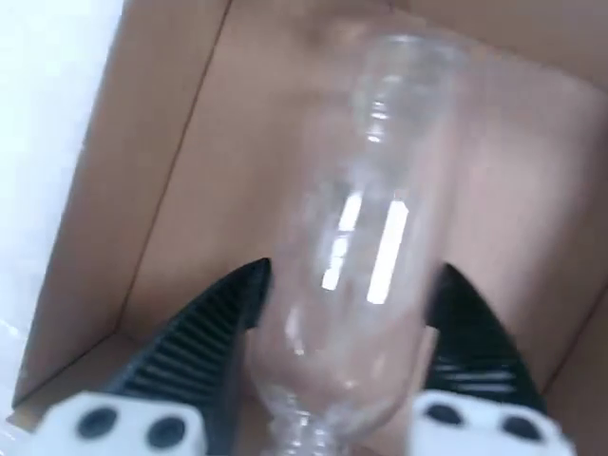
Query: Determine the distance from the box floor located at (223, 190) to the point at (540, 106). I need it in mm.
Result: 124
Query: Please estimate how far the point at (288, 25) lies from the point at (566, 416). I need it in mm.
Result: 181
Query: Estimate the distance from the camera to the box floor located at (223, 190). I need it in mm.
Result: 173
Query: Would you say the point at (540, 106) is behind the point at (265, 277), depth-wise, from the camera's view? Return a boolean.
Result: true
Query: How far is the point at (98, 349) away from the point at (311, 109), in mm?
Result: 126
